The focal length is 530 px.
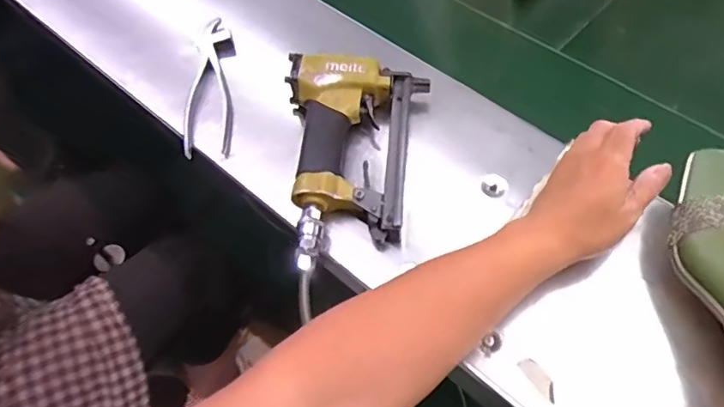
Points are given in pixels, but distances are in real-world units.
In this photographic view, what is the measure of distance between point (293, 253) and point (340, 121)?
0.15m

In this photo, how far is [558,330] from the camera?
1.589ft

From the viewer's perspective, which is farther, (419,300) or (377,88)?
(377,88)

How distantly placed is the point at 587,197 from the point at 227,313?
0.49 meters

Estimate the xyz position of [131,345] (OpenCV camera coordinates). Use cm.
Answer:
(-26.9, 16.8, 64.7)

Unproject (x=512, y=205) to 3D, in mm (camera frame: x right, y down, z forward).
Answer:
(142, 2, 484)

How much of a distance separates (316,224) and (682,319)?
1.081 ft

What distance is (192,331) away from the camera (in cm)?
69.7

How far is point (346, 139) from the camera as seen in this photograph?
1.731 ft

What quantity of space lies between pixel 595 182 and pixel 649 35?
1.181 ft

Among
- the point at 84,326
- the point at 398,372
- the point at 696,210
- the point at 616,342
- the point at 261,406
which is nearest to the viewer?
the point at 261,406

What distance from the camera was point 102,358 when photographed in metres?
0.63

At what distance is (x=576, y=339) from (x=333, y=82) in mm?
345

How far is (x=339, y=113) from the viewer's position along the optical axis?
523 millimetres

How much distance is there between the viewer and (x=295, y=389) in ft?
1.03

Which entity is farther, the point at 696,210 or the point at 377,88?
the point at 377,88

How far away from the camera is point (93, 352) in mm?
628

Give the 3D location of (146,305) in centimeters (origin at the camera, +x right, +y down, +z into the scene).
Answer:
(-25.9, 12.4, 66.4)

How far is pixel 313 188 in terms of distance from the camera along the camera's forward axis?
1.554 ft

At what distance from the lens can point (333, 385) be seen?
322mm

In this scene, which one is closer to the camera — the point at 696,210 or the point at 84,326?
the point at 696,210

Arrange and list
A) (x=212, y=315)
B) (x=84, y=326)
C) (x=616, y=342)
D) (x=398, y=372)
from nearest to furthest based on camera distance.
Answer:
(x=398, y=372)
(x=616, y=342)
(x=84, y=326)
(x=212, y=315)

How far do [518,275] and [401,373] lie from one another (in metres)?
0.12
